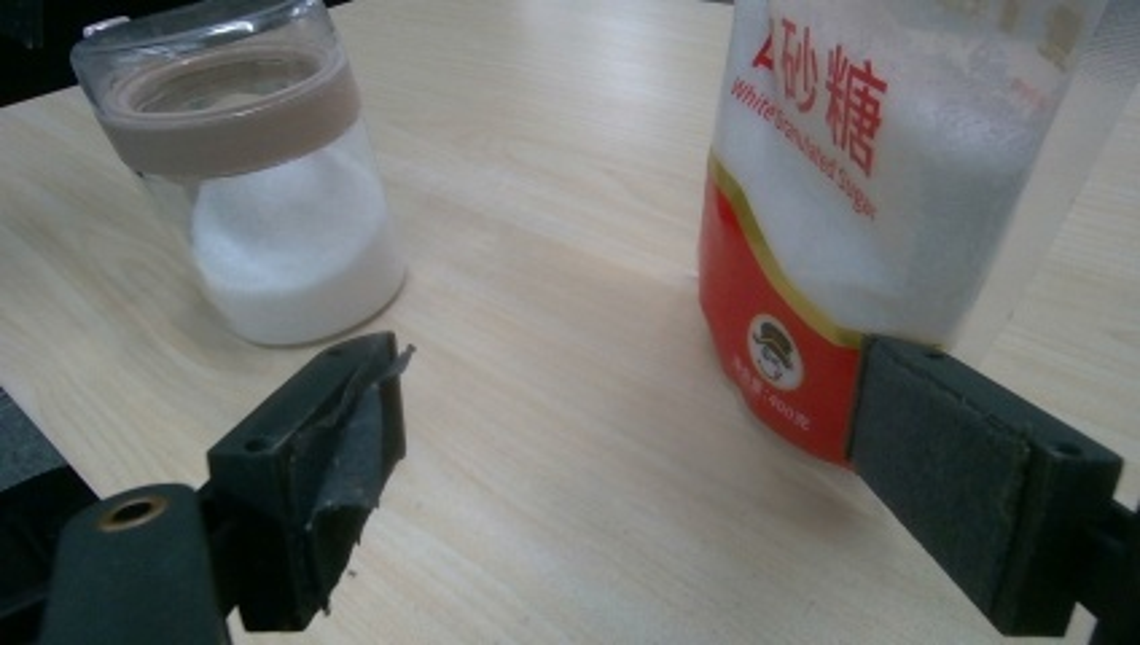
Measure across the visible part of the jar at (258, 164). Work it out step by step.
True size ≈ 7.0 cm
Opposite edges: (156, 199), (365, 129)
Size in pixels = √((365 - 156)² + (199 - 129)²) = 220 px
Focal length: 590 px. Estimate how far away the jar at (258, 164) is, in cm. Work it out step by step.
Distance = focal length · true size / size in pixels = 590 · 7.0 / 220 = 18.8 cm
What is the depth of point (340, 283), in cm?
21.7
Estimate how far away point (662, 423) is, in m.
0.194
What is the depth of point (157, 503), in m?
0.061
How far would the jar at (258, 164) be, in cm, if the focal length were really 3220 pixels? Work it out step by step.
Distance = focal length · true size / size in pixels = 3220 · 7.0 / 220 = 102.5 cm
